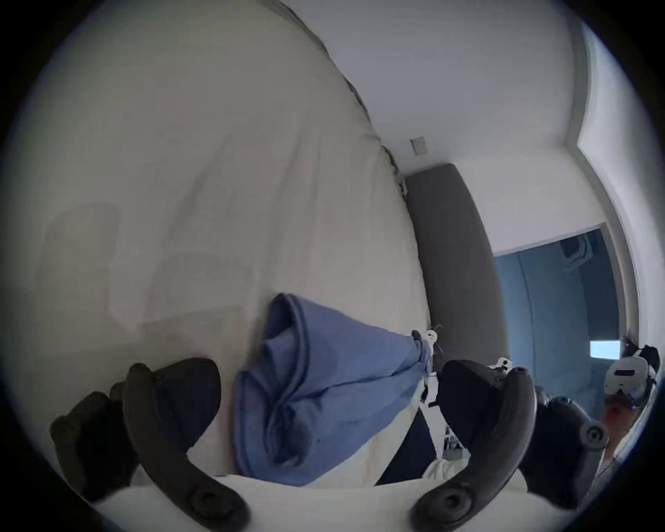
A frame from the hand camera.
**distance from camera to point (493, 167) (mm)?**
1107 millimeters

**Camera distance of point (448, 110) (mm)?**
864 millimeters

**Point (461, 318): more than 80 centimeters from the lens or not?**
yep

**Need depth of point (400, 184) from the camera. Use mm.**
1372 millimeters

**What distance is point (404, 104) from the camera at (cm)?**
89.0 centimeters

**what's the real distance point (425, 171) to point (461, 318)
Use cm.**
115.9 centimeters

